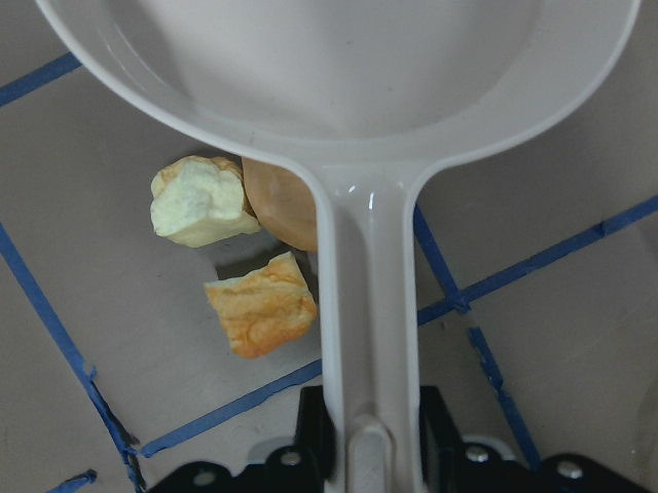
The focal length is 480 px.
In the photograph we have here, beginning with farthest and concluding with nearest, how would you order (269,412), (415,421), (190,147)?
(269,412)
(190,147)
(415,421)

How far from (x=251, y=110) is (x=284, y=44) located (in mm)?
30

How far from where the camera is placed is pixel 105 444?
12.46 inches

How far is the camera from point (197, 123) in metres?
0.163

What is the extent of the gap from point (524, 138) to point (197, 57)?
13.0 cm

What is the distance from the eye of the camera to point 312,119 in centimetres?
20.4

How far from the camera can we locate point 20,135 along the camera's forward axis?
0.289 metres

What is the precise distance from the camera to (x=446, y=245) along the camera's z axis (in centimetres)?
31.0

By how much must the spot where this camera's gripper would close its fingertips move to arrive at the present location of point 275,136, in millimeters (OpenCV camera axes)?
(-35, -103, 33)

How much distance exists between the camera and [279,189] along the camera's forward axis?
250mm

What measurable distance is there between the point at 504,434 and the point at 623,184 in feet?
0.608

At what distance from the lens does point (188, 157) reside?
0.275 m

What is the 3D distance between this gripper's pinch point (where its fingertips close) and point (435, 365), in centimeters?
17.1

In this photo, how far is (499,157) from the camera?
0.999 feet

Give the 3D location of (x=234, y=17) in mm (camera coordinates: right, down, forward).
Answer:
(-39, -94, 194)

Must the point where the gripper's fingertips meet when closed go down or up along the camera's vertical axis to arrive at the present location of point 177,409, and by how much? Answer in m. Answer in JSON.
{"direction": "down", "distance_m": 0.049}

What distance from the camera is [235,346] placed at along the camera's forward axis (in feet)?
0.898

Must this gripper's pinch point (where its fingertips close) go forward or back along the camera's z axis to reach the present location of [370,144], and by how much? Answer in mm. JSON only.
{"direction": "forward", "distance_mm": 31}

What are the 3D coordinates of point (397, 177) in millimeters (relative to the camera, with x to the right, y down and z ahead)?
(21, -23, 151)

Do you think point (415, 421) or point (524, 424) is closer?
point (415, 421)

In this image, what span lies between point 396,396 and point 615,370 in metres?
0.254

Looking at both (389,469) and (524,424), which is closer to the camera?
(389,469)

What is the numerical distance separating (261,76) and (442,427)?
0.151 metres

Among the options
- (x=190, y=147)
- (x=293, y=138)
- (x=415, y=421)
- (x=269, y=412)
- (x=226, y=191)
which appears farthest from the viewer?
(x=269, y=412)

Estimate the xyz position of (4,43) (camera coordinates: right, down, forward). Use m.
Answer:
(-0.195, -0.122, 0.282)

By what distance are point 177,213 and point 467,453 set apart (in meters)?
0.205

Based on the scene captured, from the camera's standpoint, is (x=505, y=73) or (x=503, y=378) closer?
(x=505, y=73)
